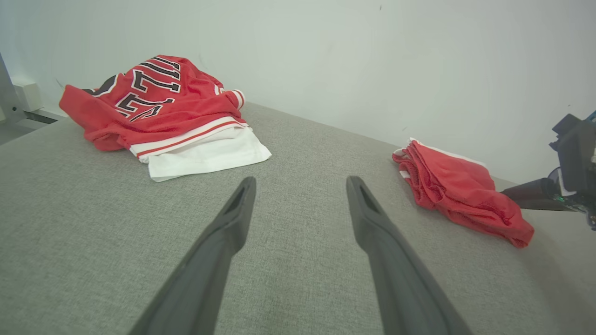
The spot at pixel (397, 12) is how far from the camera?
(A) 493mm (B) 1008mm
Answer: (A)
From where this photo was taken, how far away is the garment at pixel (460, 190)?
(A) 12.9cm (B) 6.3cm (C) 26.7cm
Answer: (C)
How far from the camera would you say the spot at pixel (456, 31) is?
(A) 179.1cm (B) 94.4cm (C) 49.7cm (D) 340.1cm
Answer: (C)
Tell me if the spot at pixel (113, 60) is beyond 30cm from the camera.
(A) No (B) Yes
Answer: (B)
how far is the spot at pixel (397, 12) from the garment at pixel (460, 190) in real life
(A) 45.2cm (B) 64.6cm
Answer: (A)
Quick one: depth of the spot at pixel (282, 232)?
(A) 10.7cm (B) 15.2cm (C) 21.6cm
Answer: (C)
